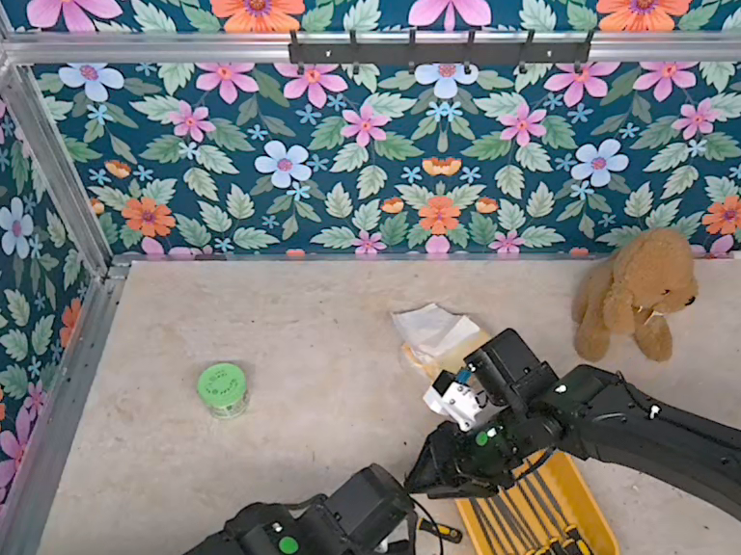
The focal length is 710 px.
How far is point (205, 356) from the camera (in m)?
1.102
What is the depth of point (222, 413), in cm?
101.4
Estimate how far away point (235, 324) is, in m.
1.147
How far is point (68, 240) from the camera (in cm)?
118.4
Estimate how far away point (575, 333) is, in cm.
114.1
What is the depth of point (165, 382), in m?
1.075
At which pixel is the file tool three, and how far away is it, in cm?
(547, 547), 89.4 cm
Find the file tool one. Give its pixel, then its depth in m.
(581, 551), 0.887 m
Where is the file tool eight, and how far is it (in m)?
(452, 536), 0.901 m
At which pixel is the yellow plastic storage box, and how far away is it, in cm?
(593, 531), 88.5 cm
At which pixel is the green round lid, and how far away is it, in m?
(223, 387), 1.005 m
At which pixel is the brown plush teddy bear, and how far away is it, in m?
(635, 289), 0.972 m
